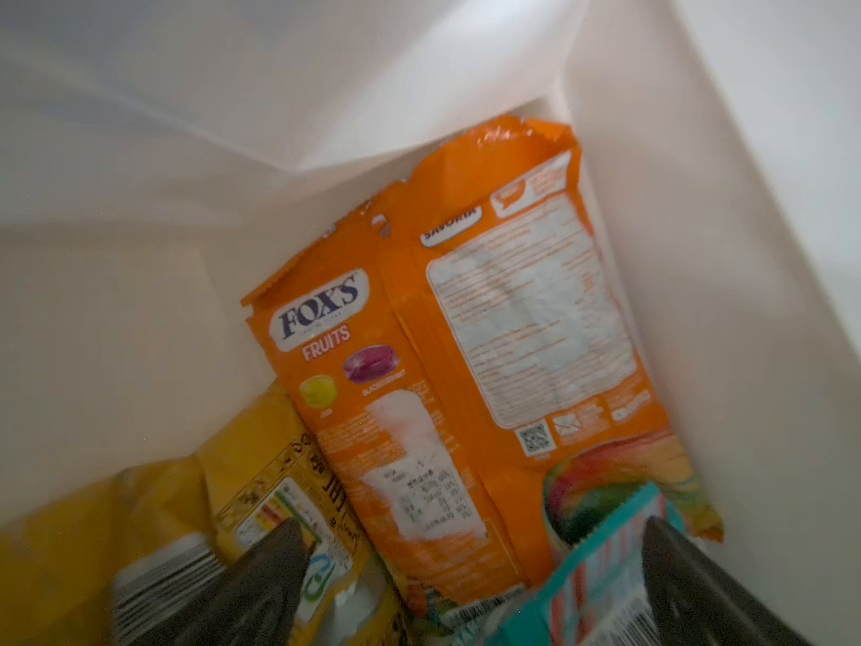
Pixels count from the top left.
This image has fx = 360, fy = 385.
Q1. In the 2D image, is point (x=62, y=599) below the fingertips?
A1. yes

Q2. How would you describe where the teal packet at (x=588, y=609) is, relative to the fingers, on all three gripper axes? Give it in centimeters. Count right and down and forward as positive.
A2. (3.7, 3.7, 0.3)

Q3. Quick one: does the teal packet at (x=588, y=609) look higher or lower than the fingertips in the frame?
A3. lower

